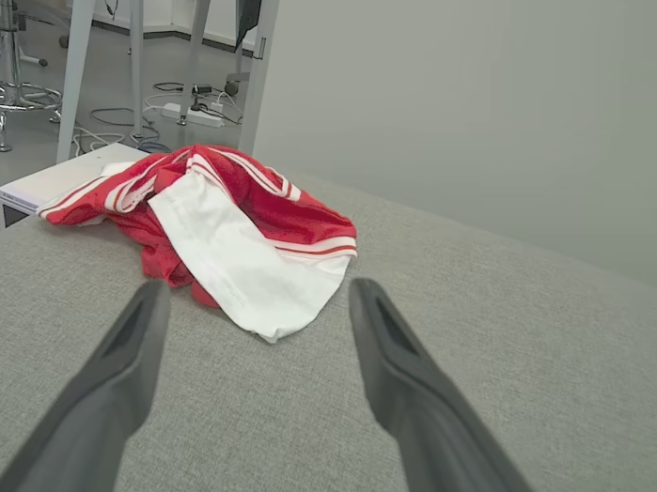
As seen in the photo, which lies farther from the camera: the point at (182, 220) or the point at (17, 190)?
the point at (17, 190)
